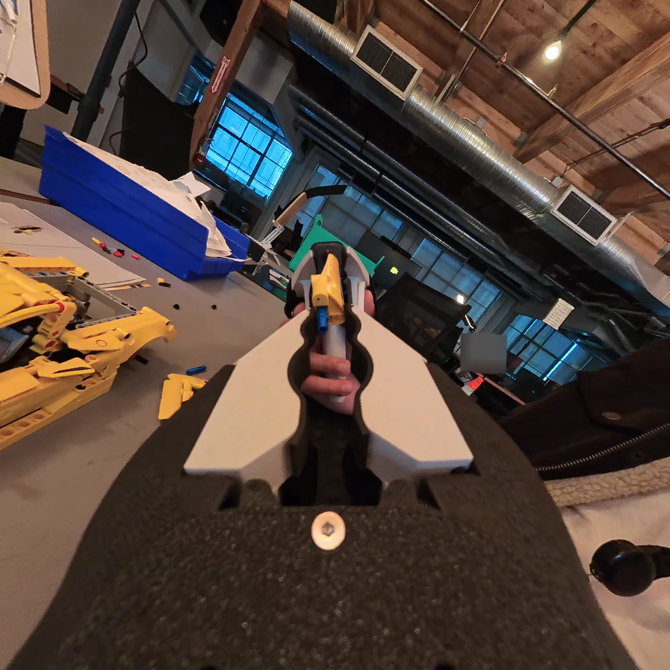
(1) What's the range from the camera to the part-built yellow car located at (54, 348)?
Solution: It's roughly 174 mm from the lens.
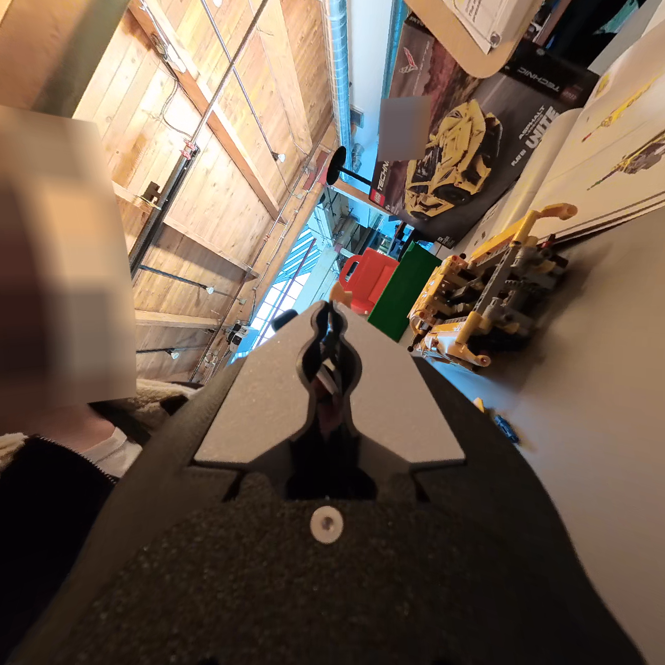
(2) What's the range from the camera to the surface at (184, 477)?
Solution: It's roughly 61 mm from the lens.
